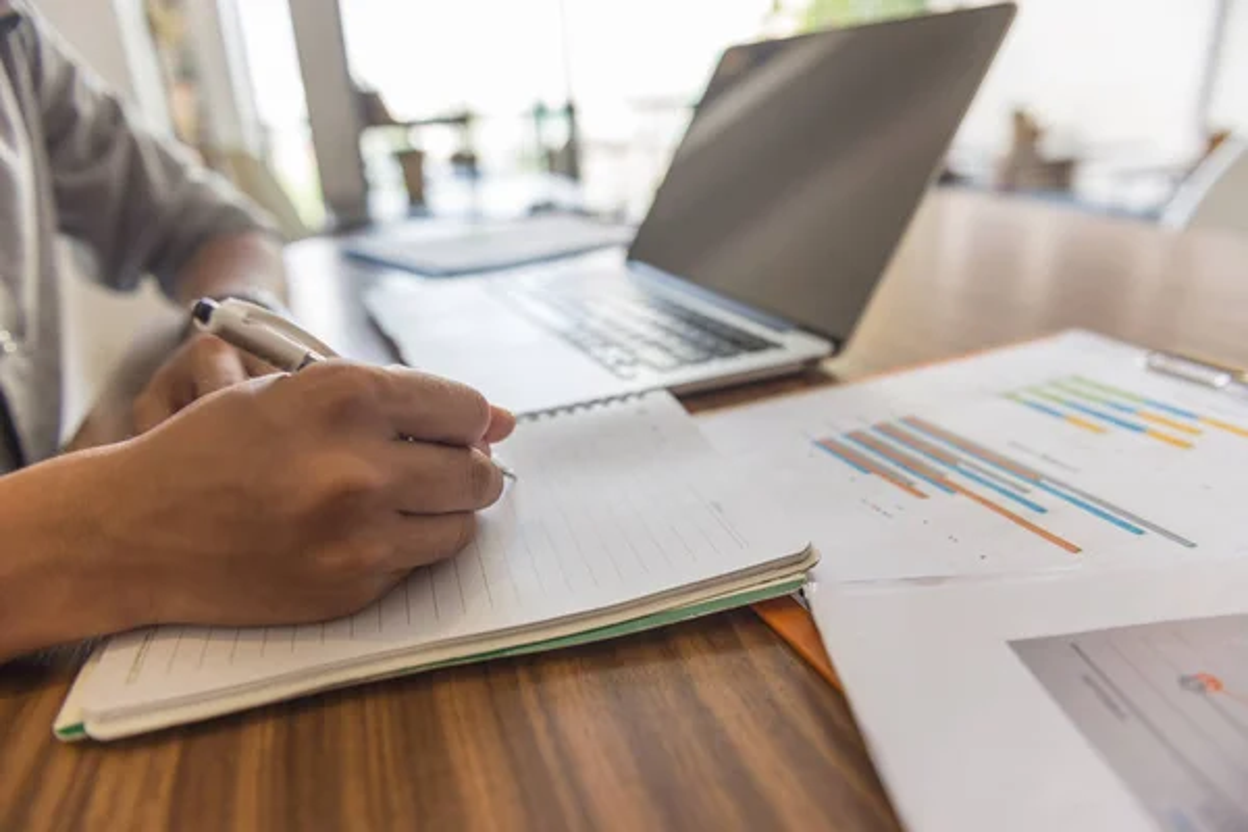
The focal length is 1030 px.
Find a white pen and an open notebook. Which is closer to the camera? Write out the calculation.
White pen: at (267, 340), depth ≈ 30.3 cm
Open notebook: at (506, 593), depth ≈ 26.6 cm
Depths: 26.6 < 30.3
Closer to the camera: open notebook
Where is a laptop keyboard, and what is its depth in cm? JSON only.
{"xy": [631, 325], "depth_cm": 47.7}
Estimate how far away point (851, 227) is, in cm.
42.1
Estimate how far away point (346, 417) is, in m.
0.256
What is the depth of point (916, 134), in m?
0.407
